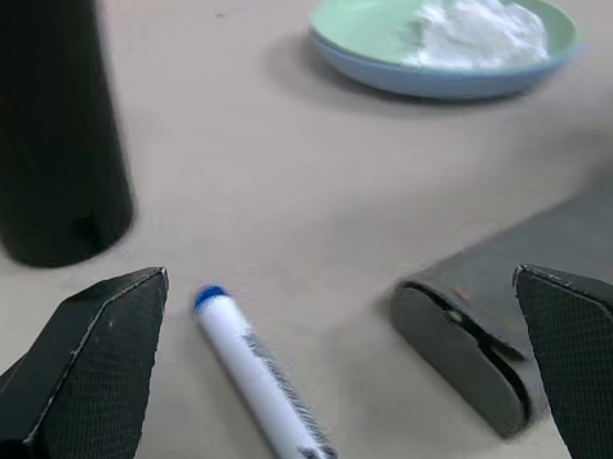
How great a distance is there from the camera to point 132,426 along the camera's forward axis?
0.08 m

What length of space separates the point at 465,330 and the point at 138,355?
0.10 meters

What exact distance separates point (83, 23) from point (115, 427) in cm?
13.3

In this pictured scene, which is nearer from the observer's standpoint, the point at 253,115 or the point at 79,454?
the point at 79,454

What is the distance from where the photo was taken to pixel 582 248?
17.6cm

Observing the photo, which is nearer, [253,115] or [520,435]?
[520,435]

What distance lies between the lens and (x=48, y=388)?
5.9 centimetres

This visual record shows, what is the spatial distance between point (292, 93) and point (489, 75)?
0.12m

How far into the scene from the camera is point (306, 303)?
0.591 feet

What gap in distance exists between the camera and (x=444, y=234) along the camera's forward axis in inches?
8.24

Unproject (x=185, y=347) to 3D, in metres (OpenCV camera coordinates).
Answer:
(-0.040, 0.039, 0.163)

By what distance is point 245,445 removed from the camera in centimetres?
13.7

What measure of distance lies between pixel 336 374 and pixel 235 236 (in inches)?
2.91

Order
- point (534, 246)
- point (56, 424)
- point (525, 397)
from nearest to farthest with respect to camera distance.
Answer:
point (56, 424) → point (525, 397) → point (534, 246)

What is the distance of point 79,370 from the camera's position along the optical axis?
6.4 cm

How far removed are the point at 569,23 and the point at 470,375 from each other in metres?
0.29

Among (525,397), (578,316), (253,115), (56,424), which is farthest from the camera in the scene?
(253,115)

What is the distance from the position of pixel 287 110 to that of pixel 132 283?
0.22 m

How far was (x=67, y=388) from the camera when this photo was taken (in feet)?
0.20

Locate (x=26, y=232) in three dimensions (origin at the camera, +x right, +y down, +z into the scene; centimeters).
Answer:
(-10.2, 0.1, 18.1)

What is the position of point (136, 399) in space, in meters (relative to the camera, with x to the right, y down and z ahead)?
(-0.028, 0.028, 0.082)

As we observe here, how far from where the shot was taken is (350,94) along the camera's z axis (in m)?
0.31

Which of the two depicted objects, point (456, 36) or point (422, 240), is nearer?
point (422, 240)
